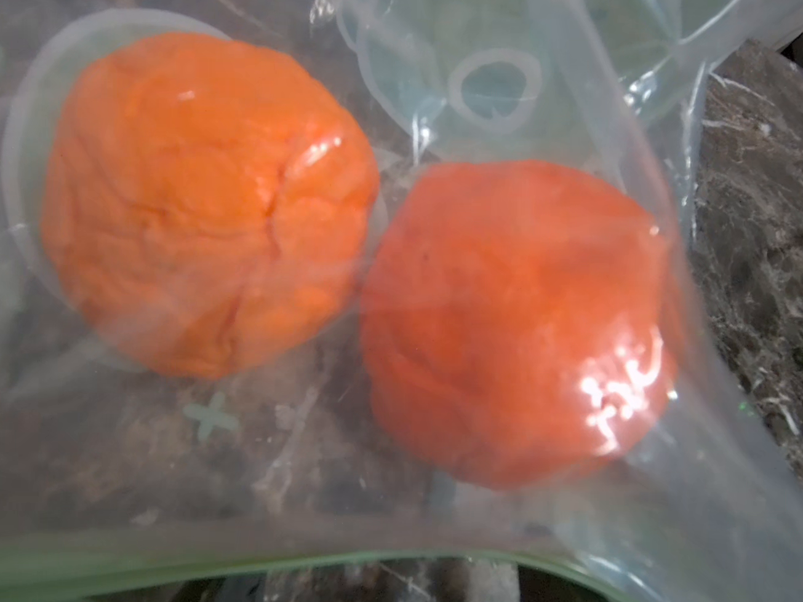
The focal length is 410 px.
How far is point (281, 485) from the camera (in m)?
0.107
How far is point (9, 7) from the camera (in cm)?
15.0
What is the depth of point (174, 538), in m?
0.095
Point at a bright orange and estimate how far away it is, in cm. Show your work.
Position in the image: (214, 179)
Edge pixels: (48, 171), (361, 246)
Span in pixels = sqrt((361 - 48)**2 + (246 - 171)**2) = 322 px
Physical span ~ 6.2 cm
Distance = focal length * physical span / span in pixels = 410 * 6.2 / 322 = 7.9 cm
